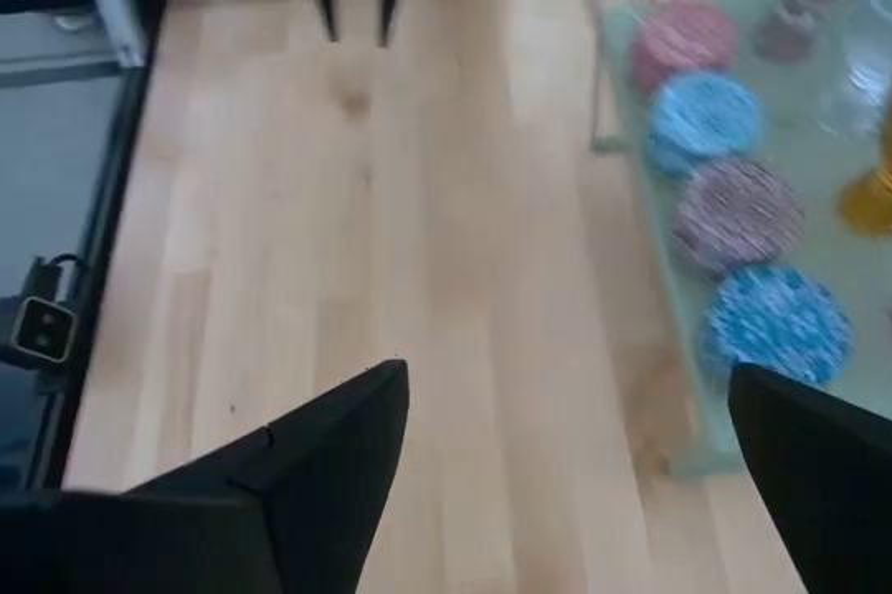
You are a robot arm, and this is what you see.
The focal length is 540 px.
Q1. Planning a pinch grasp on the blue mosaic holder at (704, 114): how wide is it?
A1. 5.9 cm.

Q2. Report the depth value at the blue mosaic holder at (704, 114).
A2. 29.1 cm.

